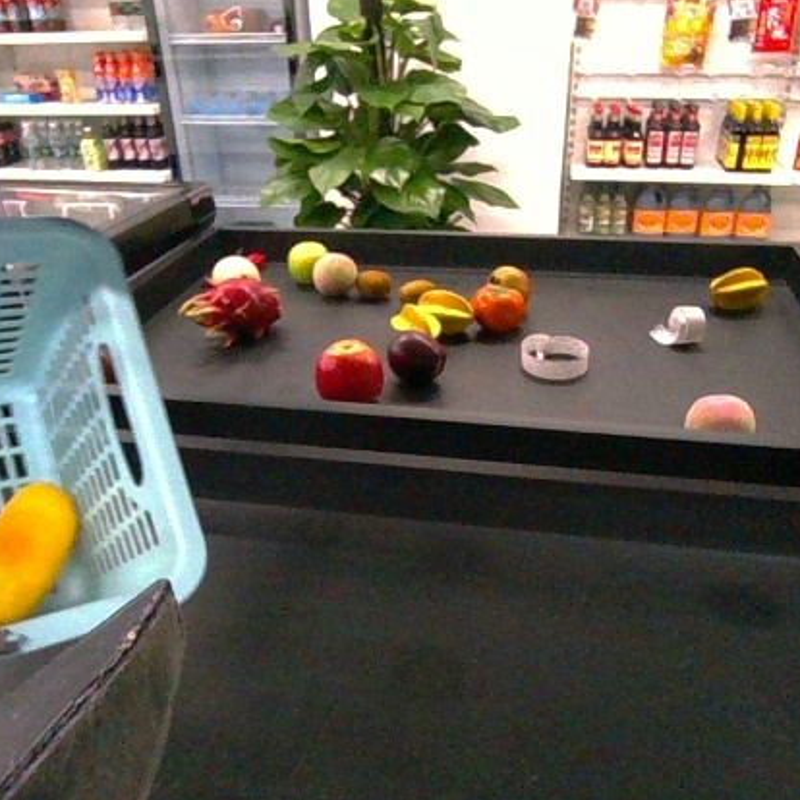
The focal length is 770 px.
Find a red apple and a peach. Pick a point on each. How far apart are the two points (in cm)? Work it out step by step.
Red apple: pixel (348, 364), depth ≈ 101.2 cm
Peach: pixel (717, 412), depth ≈ 93.2 cm
Offset in the image plane ≈ 45.9 cm
Depth offset = 101.2 - 93.2 = 8.0 cm
Total distance = √(offset in the image plane² + depth offset²) = √(45.9² + 8.0²) = 46.6 cm
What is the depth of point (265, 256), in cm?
154.5
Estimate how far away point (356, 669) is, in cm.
65.5
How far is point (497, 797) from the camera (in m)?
0.56
